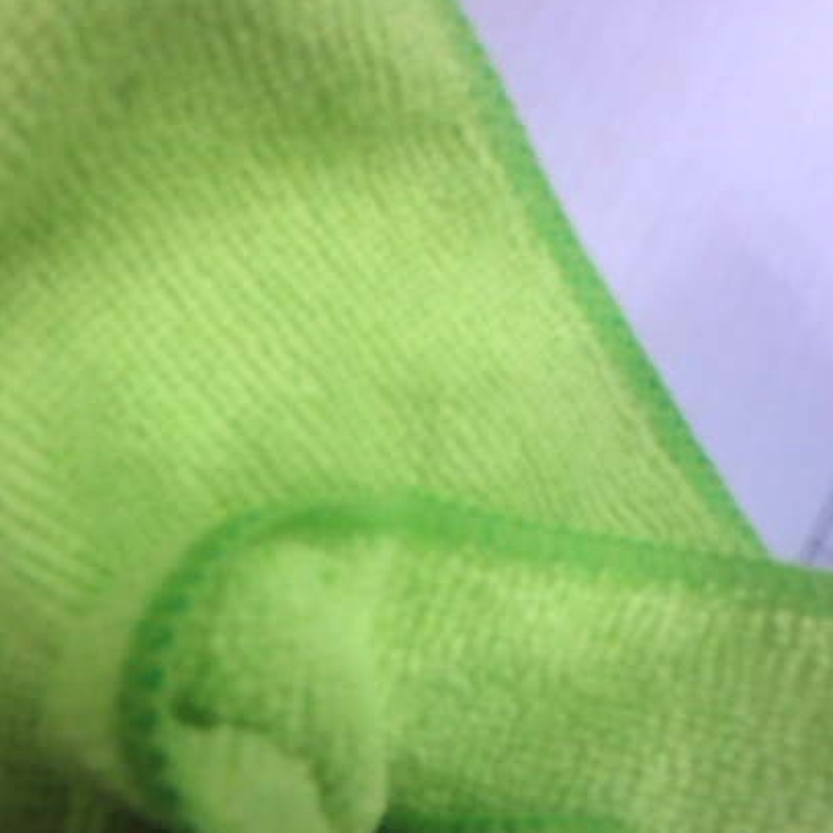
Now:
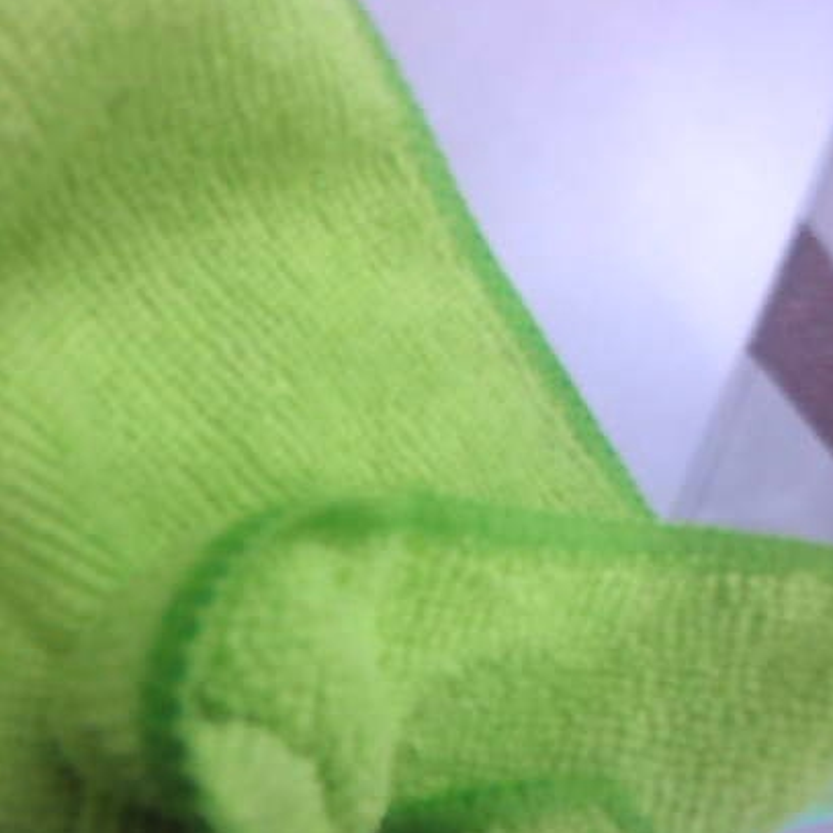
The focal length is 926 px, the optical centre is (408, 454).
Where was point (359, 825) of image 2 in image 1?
moved
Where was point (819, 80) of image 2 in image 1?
out of view
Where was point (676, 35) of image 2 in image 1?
out of view
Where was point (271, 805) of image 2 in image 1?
moved
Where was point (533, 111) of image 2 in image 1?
out of view
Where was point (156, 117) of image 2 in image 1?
moved
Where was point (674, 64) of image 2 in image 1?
out of view
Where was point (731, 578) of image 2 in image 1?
moved
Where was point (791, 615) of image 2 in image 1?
moved
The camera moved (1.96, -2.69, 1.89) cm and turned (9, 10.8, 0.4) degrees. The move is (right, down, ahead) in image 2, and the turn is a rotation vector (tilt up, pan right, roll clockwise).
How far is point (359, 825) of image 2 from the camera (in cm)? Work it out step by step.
Same point in image 1: it moved, so can't triangulate
Depth by eye ≈ 8.2 cm
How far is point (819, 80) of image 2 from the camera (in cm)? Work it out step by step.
Same point in image 1: out of view, so can't triangulate
Depth by eye ≈ 18.9 cm
